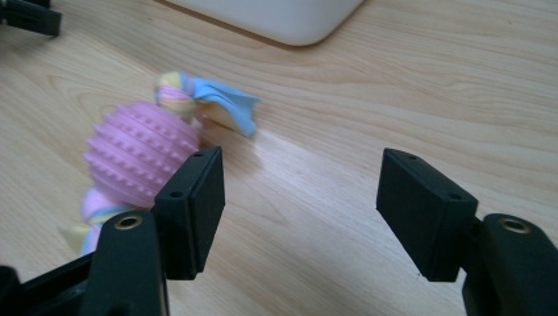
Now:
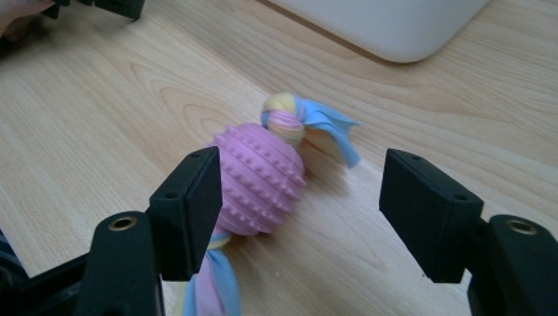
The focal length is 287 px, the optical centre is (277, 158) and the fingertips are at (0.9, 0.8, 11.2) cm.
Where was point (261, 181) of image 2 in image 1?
[152, 151]
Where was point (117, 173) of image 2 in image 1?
[30, 176]
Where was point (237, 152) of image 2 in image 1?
[126, 127]
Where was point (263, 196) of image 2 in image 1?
[156, 165]
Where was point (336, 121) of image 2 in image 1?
[230, 96]
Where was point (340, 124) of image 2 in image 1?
[236, 99]
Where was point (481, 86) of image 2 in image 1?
[373, 57]
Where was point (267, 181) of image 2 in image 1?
[158, 150]
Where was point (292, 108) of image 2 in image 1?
[177, 83]
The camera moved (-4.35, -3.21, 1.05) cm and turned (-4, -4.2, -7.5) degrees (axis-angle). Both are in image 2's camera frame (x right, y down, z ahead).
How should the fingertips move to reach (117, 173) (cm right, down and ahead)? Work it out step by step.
Same point in image 1: (30, 176)
Lens distortion: small
With the camera's turn undone = (30, 176) rotated by (4, 4.2, 7.5) degrees = (65, 126)
Parallax in x = 65 − 117 = -52 px
Pixels from centre = 65 − 277 = -212 px
Depth = (focal length × move right − pixels from centre × move ahead) / parallax = (287 × (-4.35) − (-212) × 1.05) / (-52) = (-1248.45 − (-222.6)) / (-52) = -1025.85 / (-52) = 19.7 cm
Right of the camera = (x − centre x) × depth / focal length = (117 − 277) × 19.7 / 287 = -11.0 cm
Down from the camera = (y − centre y) × depth / focal length = (173 − 158) × 19.7 / 287 = 1.0 cm
From the fingertips = (right, down, depth) − fingertips = (-11.0, 1.0, 19.7) − (0.9, 0.8, 11.2) = (-11.9, 0.2, 8.5) cm
Would closing now pinch that exact spot? no
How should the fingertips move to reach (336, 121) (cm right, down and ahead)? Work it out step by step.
Same point in image 1: (230, 96)
Lens distortion: small
With the camera's turn undone = (230, 96) rotated by (4, 4.2, 7.5) degrees = (261, 71)
Parallax in x = 261 − 336 = -75 px
Pixels from centre = 261 − 277 = -16 px
Depth = (focal length × move right − pixels from centre × move ahead) / parallax = (287 × (-4.35) − (-16) × 1.05) / (-75) = (-1248.45 − (-16.8)) / (-75) = -1231.65 / (-75) = 16.4 cm
Right of the camera = (x − centre x) × depth / focal length = (336 − 277) × 16.4 / 287 = 3.4 cm
Down from the camera = (y − centre y) × depth / focal length = (121 − 158) × 16.4 / 287 = -2.1 cm
From the fingertips = (right, down, depth) − fingertips = (3.4, -2.1, 16.4) − (0.9, 0.8, 11.2) = (2.5, -2.9, 5.2) cm
Would closing now pinch that exact spot? no
